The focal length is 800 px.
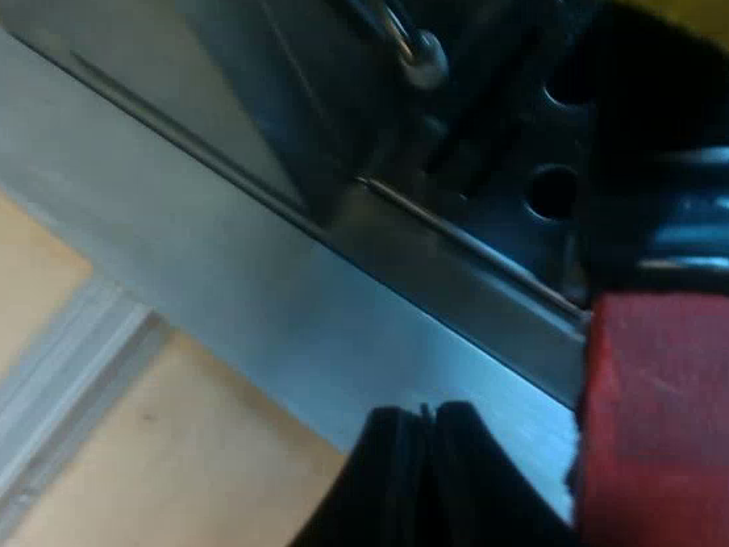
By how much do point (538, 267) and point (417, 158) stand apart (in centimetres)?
5.4

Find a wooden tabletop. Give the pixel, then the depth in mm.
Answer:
(190, 477), 299 mm

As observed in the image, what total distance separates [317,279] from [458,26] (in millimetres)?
95

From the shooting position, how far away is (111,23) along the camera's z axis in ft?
0.791

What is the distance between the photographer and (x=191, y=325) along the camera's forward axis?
0.265 meters

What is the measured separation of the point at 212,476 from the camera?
297 millimetres

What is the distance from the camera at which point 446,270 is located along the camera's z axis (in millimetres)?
250

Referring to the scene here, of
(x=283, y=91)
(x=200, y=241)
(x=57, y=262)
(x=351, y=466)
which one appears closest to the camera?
(x=351, y=466)

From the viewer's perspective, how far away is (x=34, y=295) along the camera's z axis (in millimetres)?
330

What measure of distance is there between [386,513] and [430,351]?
163 mm

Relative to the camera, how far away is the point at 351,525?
0.082m

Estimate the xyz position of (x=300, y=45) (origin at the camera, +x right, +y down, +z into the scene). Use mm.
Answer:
(-16, -58, 206)

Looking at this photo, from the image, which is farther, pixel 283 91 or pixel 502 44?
pixel 502 44

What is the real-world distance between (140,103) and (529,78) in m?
0.139

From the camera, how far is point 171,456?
0.302 meters

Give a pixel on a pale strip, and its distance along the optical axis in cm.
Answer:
(44,396), 29.0 cm

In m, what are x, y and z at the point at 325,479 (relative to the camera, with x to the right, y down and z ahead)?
(-0.014, 0.075, 0.289)

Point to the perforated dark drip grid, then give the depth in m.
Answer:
[550, 193], 0.249 m

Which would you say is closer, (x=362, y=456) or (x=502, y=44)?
(x=362, y=456)

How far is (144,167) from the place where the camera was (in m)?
0.289
